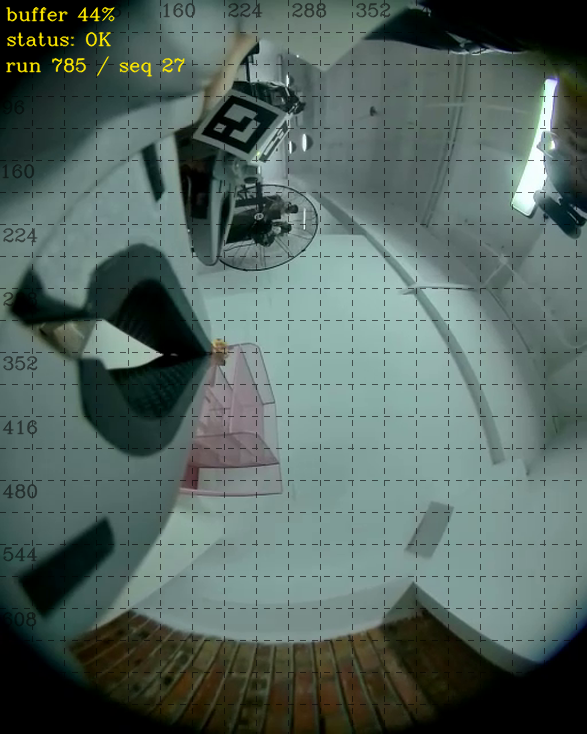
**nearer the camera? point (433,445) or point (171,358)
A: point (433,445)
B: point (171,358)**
B: point (171,358)

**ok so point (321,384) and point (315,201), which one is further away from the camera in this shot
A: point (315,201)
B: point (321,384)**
A: point (315,201)

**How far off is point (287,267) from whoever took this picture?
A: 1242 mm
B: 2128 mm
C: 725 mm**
A: 1242 mm

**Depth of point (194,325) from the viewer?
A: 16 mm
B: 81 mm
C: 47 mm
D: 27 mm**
B: 81 mm

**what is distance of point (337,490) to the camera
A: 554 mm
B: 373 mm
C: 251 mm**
A: 554 mm

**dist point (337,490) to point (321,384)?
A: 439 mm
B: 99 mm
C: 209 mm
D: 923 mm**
A: 439 mm

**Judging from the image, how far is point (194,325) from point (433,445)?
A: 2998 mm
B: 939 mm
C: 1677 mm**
B: 939 mm

